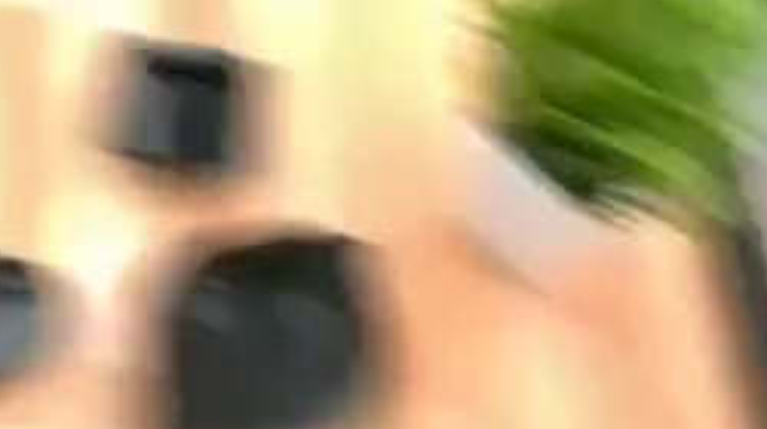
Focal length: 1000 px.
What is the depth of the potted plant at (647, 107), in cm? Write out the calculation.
Real size: about 8.6 cm
Endpoints: (493, 93), (743, 116)
Apparent size = sqrt((743 - 493)^2 + (116 - 93)^2) = 251 px
Distance from the camera = focal length * real size / apparent size = 1000 * 8.6 / 251 = 34.3 cm
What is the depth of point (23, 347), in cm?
35.9
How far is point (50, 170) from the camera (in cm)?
40.4
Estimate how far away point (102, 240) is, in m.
0.395
